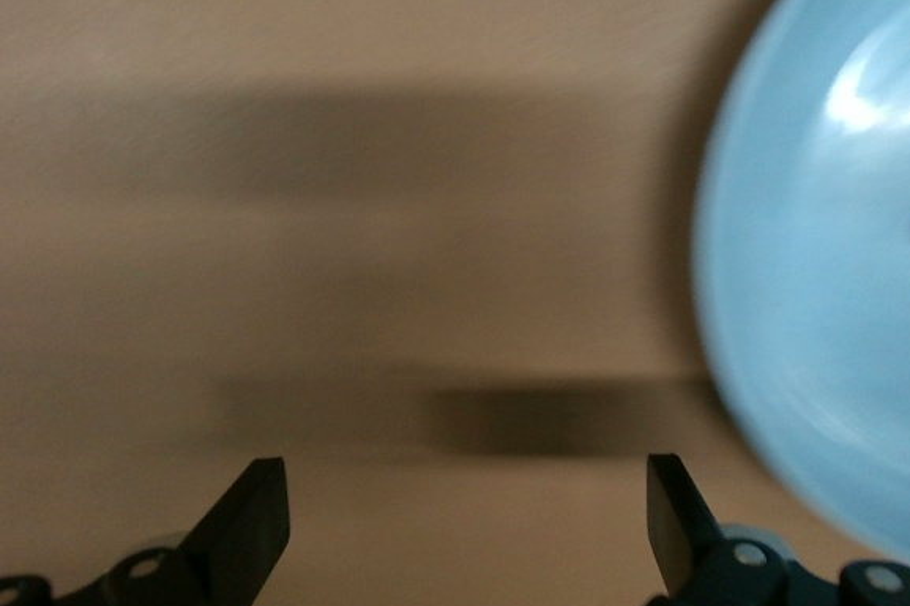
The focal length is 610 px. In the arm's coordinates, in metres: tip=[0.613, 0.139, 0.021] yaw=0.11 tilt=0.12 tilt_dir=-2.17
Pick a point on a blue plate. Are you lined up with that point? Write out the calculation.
Blue plate: at (863, 120)
Going straight down, the gripper lands at: (478, 417)
Error right in the picture ≈ 0.104 m
Error up in the picture ≈ 0.089 m
Picture right, in the arm's axes = (cos(yaw), sin(yaw)) = (cos(0.11), sin(0.11)) = (0.994, 0.110)
Picture up, in the arm's axes = (-sin(yaw), cos(yaw)) = (-0.110, 0.994)
Move = error right * picture right + error up * picture up = 0.104 * (0.994, 0.110) + 0.089 * (-0.110, 0.994) = (0.094, 0.100) m
New position = tip + move = (0.613, 0.139) + (0.094, 0.100) = (0.707, 0.239) m
Distance to move = sqrt(0.094^2 + 0.100^2) = 0.137 m
Lined up (within 0.02 m)? 0.137 >= 0.02, so no
